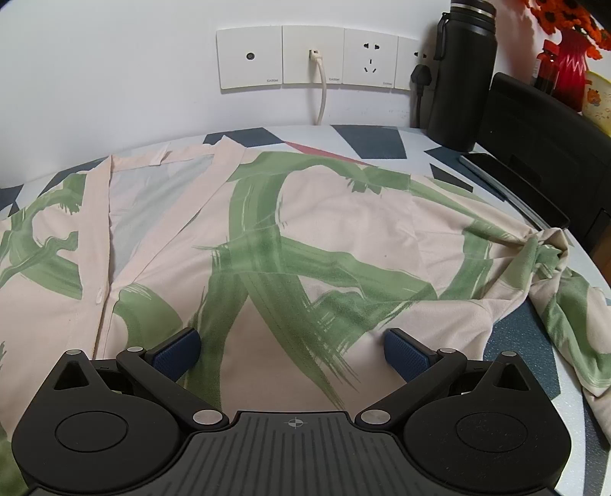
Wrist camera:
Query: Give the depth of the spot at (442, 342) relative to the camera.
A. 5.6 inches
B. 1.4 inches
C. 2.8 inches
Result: A. 5.6 inches
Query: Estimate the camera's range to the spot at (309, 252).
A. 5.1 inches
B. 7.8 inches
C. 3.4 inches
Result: B. 7.8 inches
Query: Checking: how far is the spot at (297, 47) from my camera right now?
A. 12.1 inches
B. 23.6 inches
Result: A. 12.1 inches
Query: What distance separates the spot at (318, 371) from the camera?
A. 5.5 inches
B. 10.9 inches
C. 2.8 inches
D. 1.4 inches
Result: A. 5.5 inches
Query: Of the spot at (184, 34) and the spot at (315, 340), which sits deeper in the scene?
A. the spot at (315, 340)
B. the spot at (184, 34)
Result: B. the spot at (184, 34)
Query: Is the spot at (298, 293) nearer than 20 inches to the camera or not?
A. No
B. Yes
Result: B. Yes
